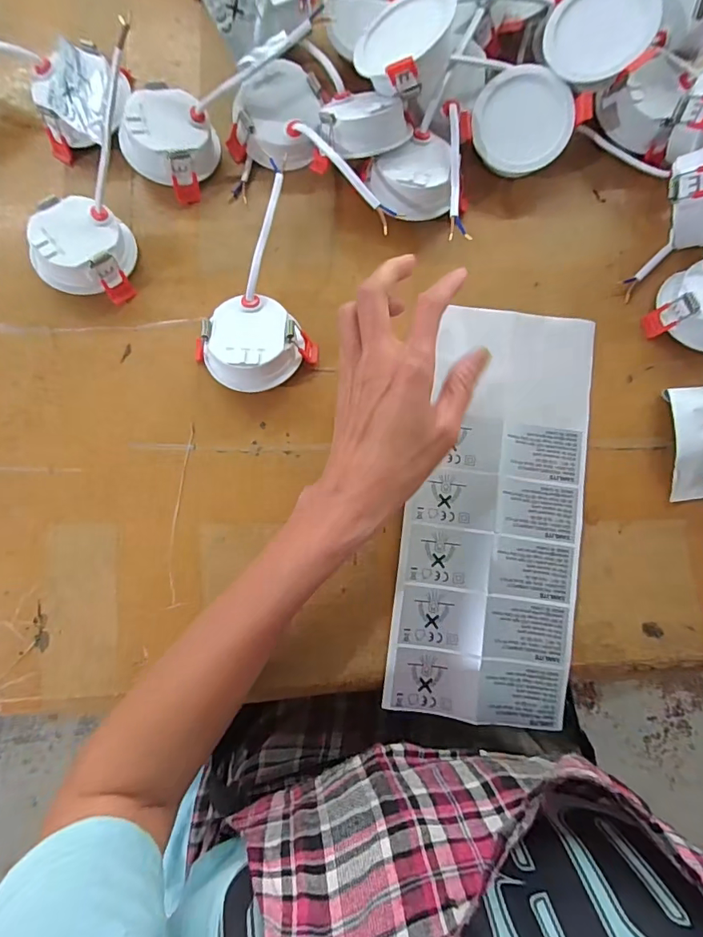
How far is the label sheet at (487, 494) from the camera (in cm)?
33.8
